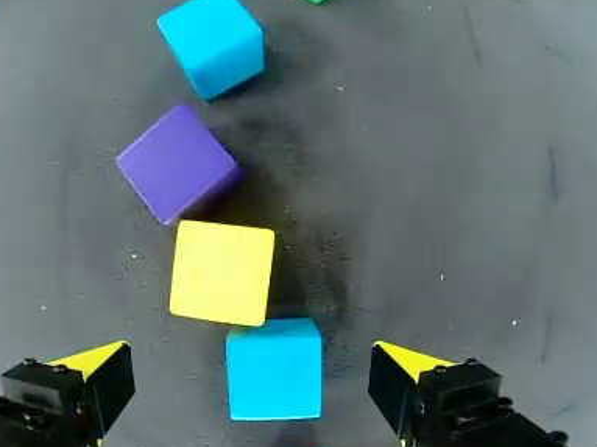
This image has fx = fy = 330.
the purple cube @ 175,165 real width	3 cm
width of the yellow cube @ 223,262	3 cm
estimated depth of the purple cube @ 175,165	10 cm
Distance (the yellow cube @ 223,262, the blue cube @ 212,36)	8 cm
